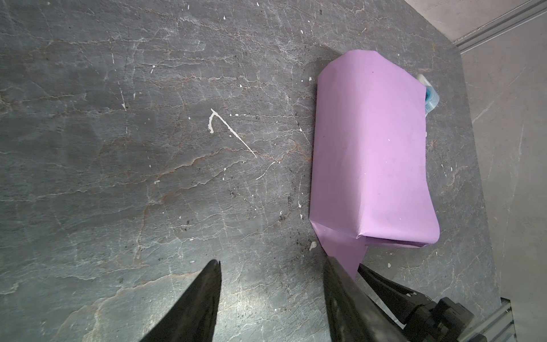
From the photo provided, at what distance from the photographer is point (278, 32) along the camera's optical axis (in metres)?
0.265

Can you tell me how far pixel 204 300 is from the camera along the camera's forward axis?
7.4cm

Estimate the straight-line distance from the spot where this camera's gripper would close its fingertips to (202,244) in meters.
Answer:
0.115

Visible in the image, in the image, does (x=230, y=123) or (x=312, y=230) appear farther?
(x=312, y=230)

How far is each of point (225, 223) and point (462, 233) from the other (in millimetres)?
559

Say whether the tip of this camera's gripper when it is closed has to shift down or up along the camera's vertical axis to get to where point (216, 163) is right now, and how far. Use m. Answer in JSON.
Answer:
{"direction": "up", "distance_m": 0.050}

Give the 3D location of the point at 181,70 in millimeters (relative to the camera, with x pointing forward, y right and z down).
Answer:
(197, -94, -88)

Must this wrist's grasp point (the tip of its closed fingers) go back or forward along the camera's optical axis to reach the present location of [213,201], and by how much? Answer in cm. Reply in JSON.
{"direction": "forward", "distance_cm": 10.0}

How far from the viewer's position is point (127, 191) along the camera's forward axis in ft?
0.532

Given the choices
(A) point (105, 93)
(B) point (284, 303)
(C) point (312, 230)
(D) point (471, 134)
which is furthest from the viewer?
(D) point (471, 134)

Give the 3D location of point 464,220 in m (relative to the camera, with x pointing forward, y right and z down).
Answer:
(0.464, 0.466, 0.132)

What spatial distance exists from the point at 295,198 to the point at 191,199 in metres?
0.121

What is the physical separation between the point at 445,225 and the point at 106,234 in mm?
573

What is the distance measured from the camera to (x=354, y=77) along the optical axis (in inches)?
8.61

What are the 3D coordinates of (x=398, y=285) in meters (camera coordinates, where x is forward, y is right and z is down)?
(0.227, 0.149, 0.137)

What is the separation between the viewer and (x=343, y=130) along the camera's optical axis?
0.701 feet

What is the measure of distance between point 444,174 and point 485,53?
471 millimetres

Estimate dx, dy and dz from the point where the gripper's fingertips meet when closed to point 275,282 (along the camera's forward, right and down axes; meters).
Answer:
(0.119, 0.003, 0.074)

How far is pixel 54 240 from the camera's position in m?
0.138

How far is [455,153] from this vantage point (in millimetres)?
491

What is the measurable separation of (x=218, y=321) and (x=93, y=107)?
0.210 meters

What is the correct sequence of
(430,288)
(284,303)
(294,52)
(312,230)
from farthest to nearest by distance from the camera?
(430,288)
(294,52)
(312,230)
(284,303)

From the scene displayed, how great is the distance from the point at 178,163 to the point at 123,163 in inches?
1.67

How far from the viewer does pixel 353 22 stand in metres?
0.356

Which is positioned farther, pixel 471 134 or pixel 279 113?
pixel 471 134

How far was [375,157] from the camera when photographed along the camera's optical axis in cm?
20.2

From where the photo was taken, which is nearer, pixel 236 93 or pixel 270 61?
pixel 236 93
